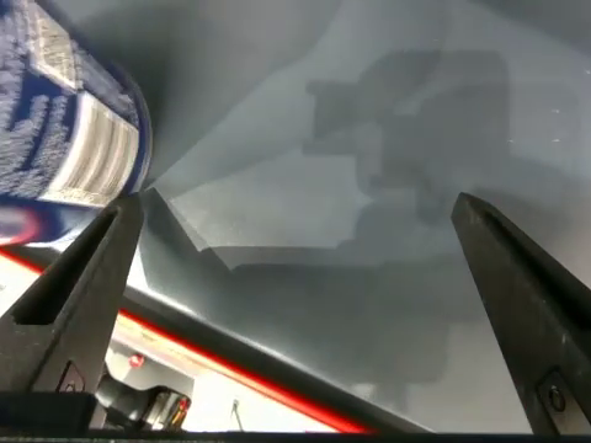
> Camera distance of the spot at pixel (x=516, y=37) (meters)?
0.144 m
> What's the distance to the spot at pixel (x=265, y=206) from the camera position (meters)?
0.140 m
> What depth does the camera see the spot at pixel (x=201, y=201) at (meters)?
0.140 m
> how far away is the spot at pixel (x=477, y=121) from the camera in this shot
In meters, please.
0.143 m
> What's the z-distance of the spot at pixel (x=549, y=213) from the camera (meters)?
0.143 m
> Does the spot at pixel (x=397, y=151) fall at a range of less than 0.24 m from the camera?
Yes
